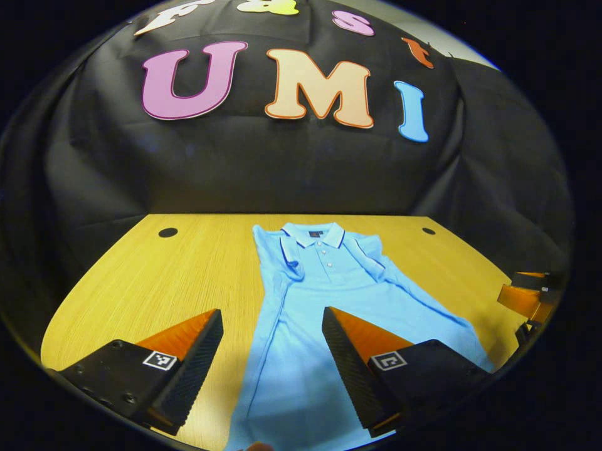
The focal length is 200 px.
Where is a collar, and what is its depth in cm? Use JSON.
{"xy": [296, 230], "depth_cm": 51.0}
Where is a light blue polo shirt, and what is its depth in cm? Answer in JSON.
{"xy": [327, 268], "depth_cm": 37.3}
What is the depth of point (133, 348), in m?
0.06
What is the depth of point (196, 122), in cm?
43.0
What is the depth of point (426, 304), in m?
0.26
